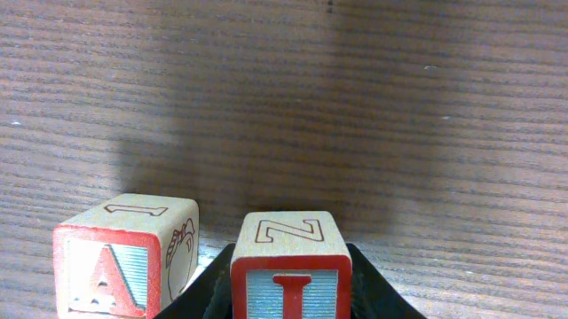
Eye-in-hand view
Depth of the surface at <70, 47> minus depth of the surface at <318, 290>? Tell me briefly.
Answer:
The front-to-back separation from the surface at <318, 290> back to the surface at <70, 47> is 2.5cm.
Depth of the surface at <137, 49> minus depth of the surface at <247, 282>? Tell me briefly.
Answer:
The front-to-back separation from the surface at <247, 282> back to the surface at <137, 49> is 2.5cm.
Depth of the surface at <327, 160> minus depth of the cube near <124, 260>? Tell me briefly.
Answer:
The front-to-back separation from the cube near <124, 260> back to the surface at <327, 160> is 2.3cm.
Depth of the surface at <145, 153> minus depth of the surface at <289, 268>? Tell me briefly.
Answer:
The front-to-back separation from the surface at <289, 268> back to the surface at <145, 153> is 3.1cm.
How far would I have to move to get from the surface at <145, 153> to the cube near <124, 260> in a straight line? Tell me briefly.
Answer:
The Euclidean distance from the surface at <145, 153> to the cube near <124, 260> measures 3.9cm.
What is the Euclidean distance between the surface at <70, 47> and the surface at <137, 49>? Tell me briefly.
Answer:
Measured point to point, the surface at <70, 47> and the surface at <137, 49> are 2.3cm apart.
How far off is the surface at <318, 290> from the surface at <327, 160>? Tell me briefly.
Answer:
The distance from the surface at <327, 160> to the surface at <318, 290> is 4.4cm.
